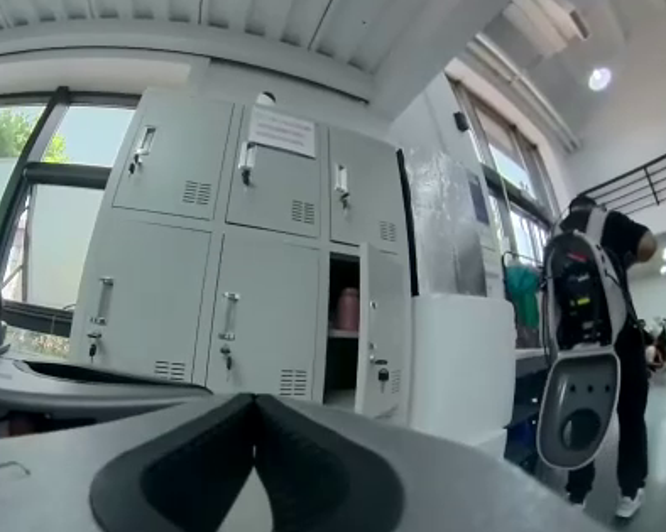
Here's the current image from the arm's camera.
1. how about the spot at (183, 360), is it farther than 30 cm from the camera
Yes or no?
Yes.
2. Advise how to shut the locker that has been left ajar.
Push its door gently by the outer edge.
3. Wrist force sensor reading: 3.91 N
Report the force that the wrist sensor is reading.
The wrist force sensor reads 3.91 N.
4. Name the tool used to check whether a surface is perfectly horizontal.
A spirit level
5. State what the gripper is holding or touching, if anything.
The gripper does not appear to be holding anything.
6. The lockers at (159, 274) or the open locker door at (386, 335): which one is nearer the camera?
The nearer to the camera, of the lockers at (159, 274) and the open locker door at (386, 335), is the lockers.
7. Tell me which of the spot at (477, 233) and the spot at (196, 330) sits nearer to the lens.
For the spot at (477, 233) versus the spot at (196, 330), closer to the camera is the spot at (196, 330).
8. Please report the distance between the lens and the spot at (78, 147). No need to be exact.
Along the camera's viewing axis, the spot at (78, 147) is 97 cm out.
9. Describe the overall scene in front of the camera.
A bank of grey metal lockers with keys in their locks stands near a window in a bright indoor room. One lower locker is open, with a pinkish container on a shelf inside. On the right, a person in dark clothing stands with their back to the camera, wearing an open, hard-looking pack.
